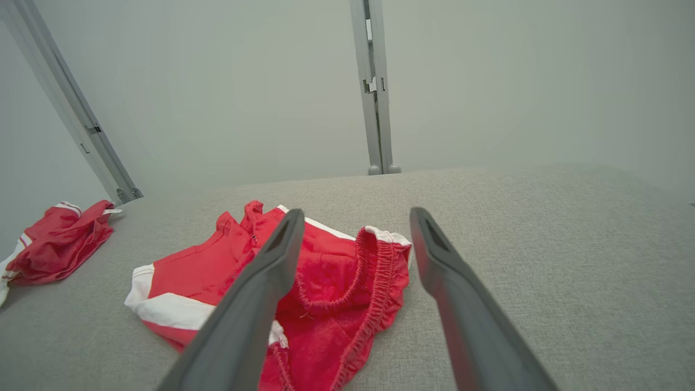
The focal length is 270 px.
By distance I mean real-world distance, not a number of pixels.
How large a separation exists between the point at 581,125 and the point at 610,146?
0.366 ft

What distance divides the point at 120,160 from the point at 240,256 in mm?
1041

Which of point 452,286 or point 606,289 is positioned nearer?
point 452,286

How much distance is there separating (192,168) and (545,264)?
106.1 centimetres

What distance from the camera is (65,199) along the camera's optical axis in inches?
30.80

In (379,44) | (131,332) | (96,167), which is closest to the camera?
(131,332)

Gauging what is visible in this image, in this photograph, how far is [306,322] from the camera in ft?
0.75

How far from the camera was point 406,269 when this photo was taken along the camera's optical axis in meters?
0.26

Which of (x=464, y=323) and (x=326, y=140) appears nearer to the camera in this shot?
(x=464, y=323)

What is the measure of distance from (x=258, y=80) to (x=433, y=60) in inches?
19.66

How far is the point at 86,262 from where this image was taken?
400 millimetres

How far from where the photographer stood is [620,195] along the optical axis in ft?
1.16

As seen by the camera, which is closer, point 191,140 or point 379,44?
point 379,44

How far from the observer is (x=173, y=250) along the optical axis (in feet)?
1.27

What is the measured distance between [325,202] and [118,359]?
0.30 meters

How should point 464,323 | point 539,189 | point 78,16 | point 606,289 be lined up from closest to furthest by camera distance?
point 464,323, point 606,289, point 539,189, point 78,16

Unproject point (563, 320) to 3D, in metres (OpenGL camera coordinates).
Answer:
(0.181, -0.105, -0.219)

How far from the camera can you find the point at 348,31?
69.7 centimetres

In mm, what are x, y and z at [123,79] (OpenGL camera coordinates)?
(-729, 376, -845)

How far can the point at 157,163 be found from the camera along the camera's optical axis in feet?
3.25

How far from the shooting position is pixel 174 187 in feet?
3.39

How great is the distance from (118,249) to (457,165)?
2.712ft

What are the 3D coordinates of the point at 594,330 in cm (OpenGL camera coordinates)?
(19.9, -10.9, -20.7)
